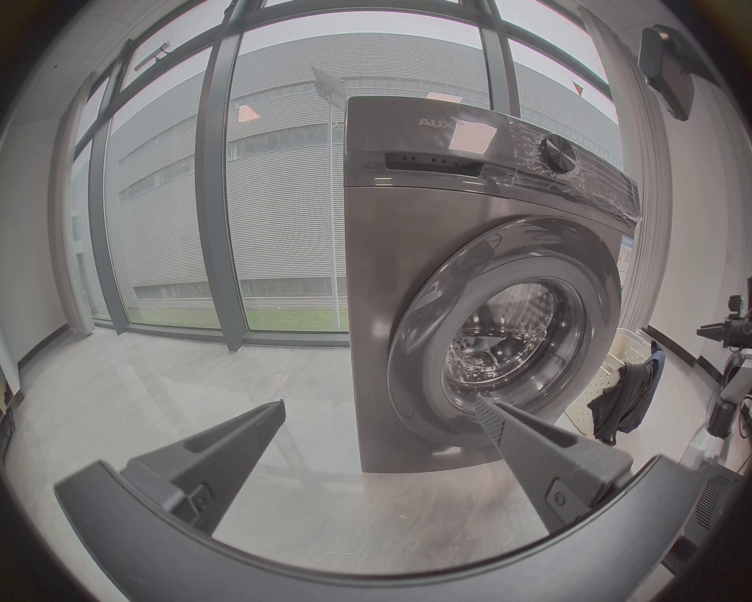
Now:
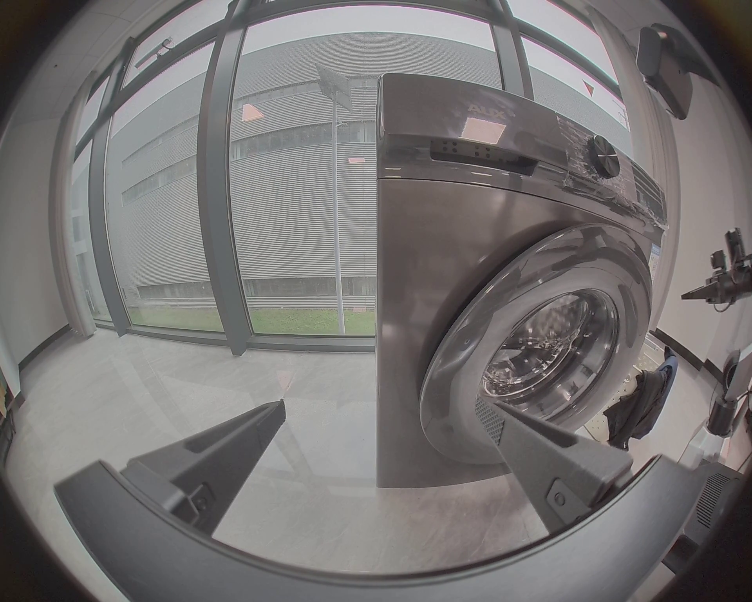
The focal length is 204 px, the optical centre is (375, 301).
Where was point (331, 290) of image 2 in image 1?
[327, 290]
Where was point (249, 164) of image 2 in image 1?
[246, 164]
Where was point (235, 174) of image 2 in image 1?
[231, 176]
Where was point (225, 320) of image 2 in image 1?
[221, 319]
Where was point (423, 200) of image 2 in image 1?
[382, 206]
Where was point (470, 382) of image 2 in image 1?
[433, 366]
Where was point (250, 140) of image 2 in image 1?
[247, 140]
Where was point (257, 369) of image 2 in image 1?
[253, 364]
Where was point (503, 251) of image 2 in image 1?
[457, 247]
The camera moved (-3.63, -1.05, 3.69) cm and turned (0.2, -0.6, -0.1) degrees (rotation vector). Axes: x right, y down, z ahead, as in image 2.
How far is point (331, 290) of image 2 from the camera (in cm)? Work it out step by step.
Match in image 1: (327, 290)
Lens distortion: small
Corrected for the turn = (327, 290) rotated by (-0.2, 0.6, 0.1) degrees = (329, 291)
Disparity in x = 329 - 331 = -2 px, too small to triangulate
Depth ≈ 101.5 cm
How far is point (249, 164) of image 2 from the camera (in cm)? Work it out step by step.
Match in image 1: (246, 164)
Lens distortion: too large to triangulate
Depth ≈ 77.0 cm
